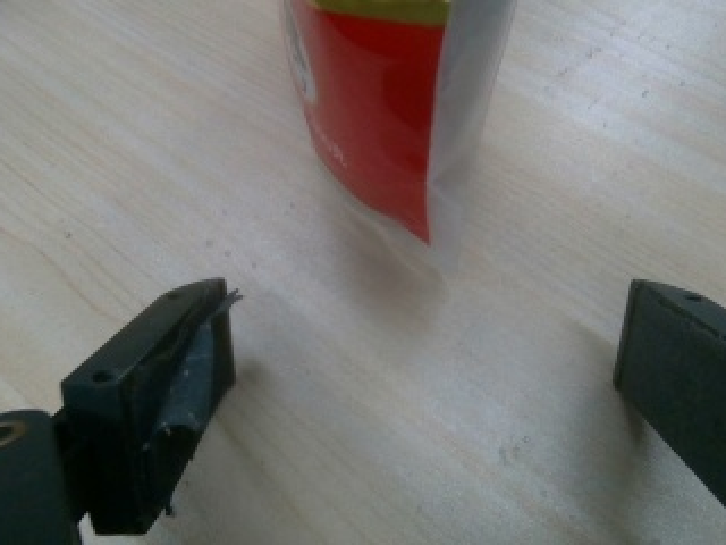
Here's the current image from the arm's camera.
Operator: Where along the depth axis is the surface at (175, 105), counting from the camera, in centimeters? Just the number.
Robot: 14.9
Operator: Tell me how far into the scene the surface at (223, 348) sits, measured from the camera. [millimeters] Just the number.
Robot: 88
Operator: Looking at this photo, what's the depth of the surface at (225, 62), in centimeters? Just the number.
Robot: 15.8
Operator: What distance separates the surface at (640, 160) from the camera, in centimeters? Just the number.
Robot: 13.4
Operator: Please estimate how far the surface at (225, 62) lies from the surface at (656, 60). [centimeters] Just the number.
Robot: 13.7
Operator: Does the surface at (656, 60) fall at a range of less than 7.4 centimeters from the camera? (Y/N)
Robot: N
